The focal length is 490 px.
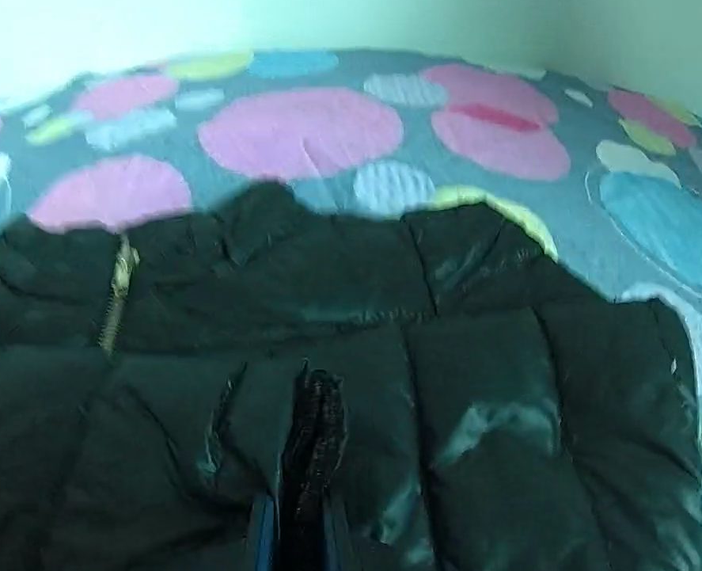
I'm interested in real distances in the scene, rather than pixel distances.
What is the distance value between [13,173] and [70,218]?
130 millimetres

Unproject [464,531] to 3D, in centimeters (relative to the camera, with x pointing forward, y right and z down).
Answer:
(11.7, 3.3, 6.5)

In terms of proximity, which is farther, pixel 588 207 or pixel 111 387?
pixel 588 207

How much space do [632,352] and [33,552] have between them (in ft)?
0.704

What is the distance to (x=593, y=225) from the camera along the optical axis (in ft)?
0.970

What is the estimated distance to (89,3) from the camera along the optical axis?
475 mm

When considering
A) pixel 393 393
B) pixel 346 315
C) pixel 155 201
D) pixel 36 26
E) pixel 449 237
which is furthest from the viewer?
pixel 36 26

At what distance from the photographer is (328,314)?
0.192 m

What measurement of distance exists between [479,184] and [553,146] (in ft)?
0.382

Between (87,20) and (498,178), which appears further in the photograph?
(87,20)

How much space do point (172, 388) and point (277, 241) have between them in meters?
0.093

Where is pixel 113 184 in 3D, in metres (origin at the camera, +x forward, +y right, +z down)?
(0.311, -0.163, -0.078)

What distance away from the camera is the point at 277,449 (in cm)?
12.0

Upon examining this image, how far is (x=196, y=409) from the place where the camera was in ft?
0.451

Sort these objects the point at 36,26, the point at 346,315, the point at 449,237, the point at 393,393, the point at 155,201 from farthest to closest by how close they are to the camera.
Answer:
the point at 36,26 → the point at 155,201 → the point at 449,237 → the point at 346,315 → the point at 393,393

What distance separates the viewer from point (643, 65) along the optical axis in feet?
1.736

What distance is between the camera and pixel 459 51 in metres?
0.543

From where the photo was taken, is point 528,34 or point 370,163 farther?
point 528,34

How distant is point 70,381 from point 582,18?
0.653m

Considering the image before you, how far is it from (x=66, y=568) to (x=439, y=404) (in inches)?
4.98

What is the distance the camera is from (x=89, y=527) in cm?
11.6

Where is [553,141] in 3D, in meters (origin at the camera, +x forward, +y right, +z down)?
(0.383, 0.174, -0.130)

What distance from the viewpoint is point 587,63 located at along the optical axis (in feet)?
1.769
